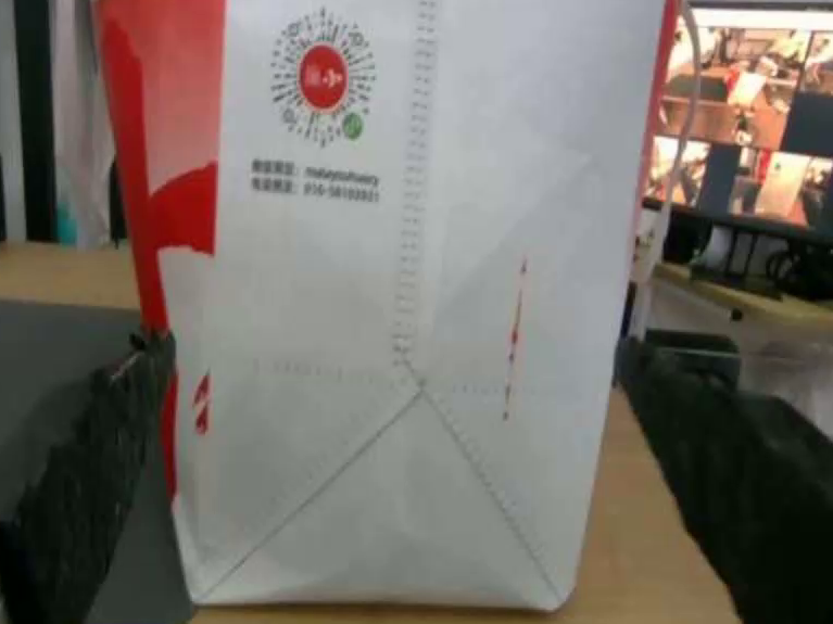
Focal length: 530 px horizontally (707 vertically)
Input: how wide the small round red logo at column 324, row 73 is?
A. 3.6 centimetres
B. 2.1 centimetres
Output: B
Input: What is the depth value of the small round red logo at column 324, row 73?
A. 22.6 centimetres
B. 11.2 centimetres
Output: A
